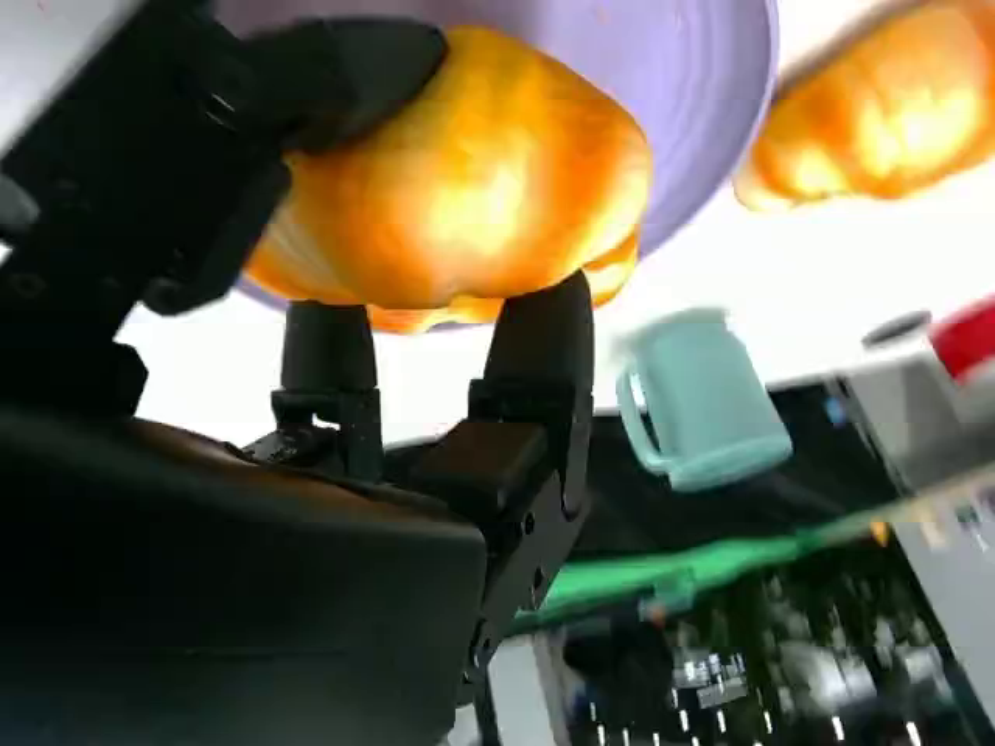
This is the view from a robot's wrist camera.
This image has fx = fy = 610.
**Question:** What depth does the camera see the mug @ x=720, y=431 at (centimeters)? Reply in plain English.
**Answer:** In this image, the depth of the mug @ x=720, y=431 is roughly 35.7 cm.

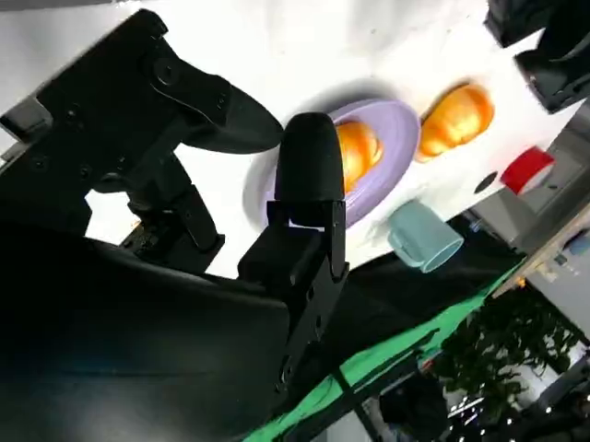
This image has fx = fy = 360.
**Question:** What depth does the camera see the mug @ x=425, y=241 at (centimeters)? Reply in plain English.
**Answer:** In this image, the depth of the mug @ x=425, y=241 is roughly 53.3 cm.

